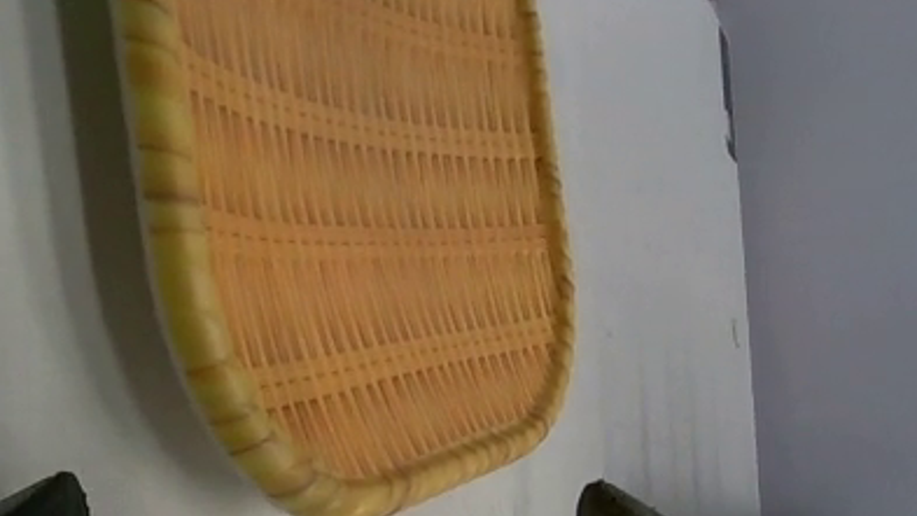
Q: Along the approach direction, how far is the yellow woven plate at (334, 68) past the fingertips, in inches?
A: Still 5.3 in.
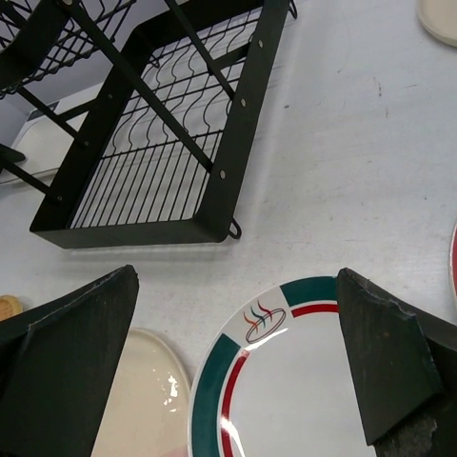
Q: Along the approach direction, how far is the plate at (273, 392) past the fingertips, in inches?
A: Still 0.3 in.
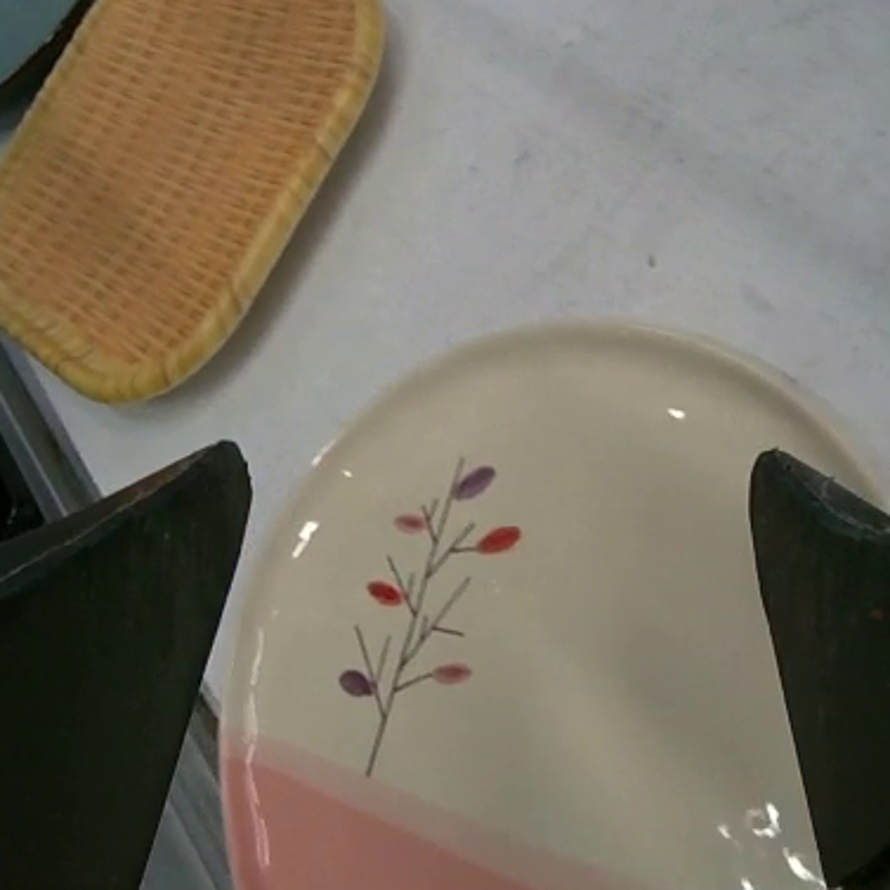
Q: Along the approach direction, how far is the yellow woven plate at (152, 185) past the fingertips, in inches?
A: Still 9.2 in.
